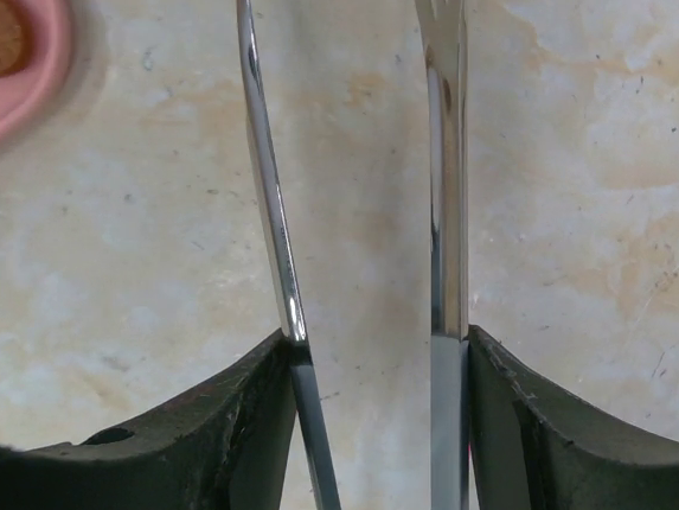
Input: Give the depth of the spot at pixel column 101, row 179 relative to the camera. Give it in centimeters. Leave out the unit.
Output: 18.5
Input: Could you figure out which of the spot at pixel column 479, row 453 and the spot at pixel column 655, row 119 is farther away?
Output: spot at pixel column 655, row 119
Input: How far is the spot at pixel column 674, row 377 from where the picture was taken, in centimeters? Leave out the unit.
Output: 18.9
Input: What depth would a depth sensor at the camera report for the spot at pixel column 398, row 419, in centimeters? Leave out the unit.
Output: 19.6
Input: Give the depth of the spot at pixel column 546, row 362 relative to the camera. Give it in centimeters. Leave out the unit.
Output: 19.0
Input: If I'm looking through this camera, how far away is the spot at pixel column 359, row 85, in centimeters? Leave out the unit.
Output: 17.7
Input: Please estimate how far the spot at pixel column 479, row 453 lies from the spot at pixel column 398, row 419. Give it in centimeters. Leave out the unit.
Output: 8.0
